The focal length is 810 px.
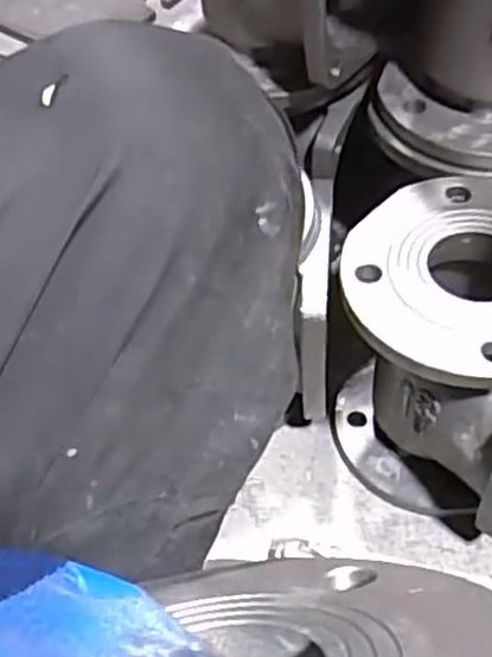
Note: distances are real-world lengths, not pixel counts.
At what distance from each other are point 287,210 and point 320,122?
1.457 ft

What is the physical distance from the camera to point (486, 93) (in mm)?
615

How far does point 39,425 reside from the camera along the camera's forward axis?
0.260 metres

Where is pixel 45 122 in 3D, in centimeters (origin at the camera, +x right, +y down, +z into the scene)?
(-5.9, -6.0, 25.1)

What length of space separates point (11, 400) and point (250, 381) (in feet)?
0.253

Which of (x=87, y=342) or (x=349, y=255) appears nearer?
(x=87, y=342)

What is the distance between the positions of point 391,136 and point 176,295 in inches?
16.10

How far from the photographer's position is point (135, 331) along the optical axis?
258mm

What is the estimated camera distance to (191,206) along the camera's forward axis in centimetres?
25.5

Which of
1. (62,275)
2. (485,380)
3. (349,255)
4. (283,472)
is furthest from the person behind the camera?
(283,472)

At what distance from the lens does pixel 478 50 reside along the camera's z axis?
593mm

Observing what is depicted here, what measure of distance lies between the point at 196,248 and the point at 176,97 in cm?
4.4

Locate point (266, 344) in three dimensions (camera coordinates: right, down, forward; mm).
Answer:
(7, 6, 272)

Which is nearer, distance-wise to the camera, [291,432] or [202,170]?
[202,170]

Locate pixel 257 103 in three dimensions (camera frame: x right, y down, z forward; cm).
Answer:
(0.4, -7.1, 27.1)

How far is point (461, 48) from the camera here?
604 mm

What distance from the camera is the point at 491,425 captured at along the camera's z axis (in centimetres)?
52.5

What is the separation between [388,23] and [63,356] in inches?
20.10

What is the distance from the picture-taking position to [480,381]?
19.90 inches

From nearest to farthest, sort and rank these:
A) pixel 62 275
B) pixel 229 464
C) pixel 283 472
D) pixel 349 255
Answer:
1. pixel 62 275
2. pixel 229 464
3. pixel 349 255
4. pixel 283 472

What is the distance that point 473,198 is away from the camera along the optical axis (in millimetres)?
586

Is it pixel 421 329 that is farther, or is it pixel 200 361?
pixel 421 329

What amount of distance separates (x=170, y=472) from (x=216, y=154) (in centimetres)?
10.7
